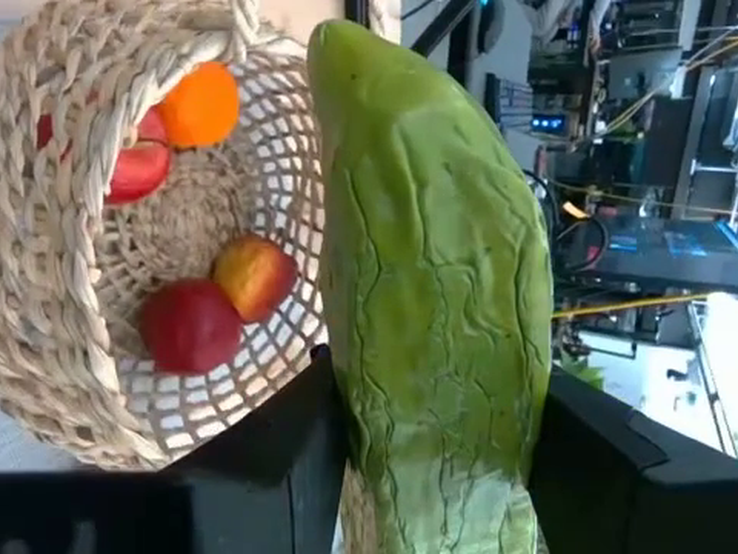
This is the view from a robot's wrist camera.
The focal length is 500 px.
Is the distance from the camera to the spot at 363,260 smaller than the distance from the camera to the spot at 299,363?
yes
What's the depth of the spot at 257,113 in this frame?
0.49 metres
Determine the distance from the spot at 363,260 to the spot at 209,427.
0.39 metres
Which one is closer up, the spot at 331,154 or the spot at 209,427?
the spot at 331,154
Report the depth value at the spot at 412,248.
0.07 metres
In this picture, how far from the camera is the spot at 486,196?
0.07 metres
Determine the distance from the spot at 257,113 to the spot at 486,196.
0.46 metres
